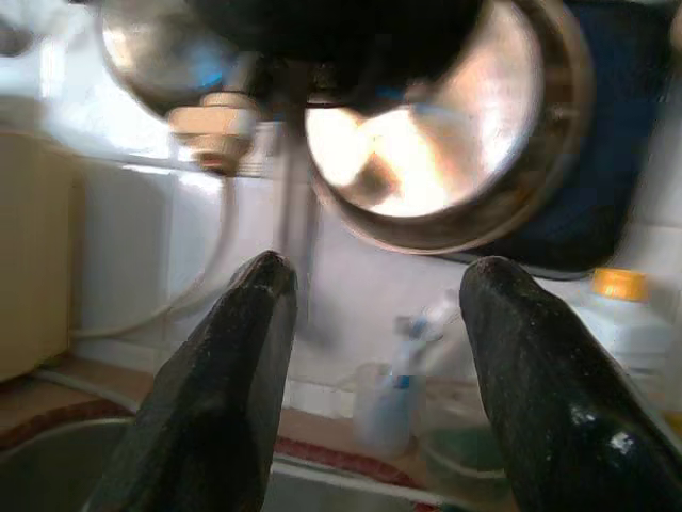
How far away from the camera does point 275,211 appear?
19.74 inches

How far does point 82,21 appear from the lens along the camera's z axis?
544mm

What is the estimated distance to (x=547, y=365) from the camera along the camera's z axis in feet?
0.211

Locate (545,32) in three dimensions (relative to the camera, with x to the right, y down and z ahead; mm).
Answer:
(169, -178, 355)

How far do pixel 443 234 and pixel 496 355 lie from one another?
34.1 centimetres

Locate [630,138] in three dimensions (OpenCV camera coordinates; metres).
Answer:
(0.255, -0.096, 0.375)

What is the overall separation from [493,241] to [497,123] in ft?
0.378

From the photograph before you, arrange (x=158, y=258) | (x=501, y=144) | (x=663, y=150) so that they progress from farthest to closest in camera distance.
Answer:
(x=158, y=258)
(x=663, y=150)
(x=501, y=144)

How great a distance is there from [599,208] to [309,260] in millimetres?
298

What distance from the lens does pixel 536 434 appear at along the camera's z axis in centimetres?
6.6

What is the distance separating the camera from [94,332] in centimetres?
56.9

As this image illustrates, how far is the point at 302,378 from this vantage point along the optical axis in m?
0.514

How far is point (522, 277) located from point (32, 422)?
0.520 meters

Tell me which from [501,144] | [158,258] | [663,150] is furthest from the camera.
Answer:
[158,258]

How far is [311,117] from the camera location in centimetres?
43.5

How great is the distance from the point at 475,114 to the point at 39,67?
561mm

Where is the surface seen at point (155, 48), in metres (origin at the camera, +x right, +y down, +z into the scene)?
(-0.171, -0.183, 0.394)

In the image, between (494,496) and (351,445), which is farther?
(351,445)

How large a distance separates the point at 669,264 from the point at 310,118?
0.386 meters

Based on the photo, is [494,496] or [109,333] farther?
[109,333]

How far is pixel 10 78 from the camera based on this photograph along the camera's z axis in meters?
0.572

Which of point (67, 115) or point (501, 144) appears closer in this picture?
point (501, 144)

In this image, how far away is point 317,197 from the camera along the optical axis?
0.490 metres
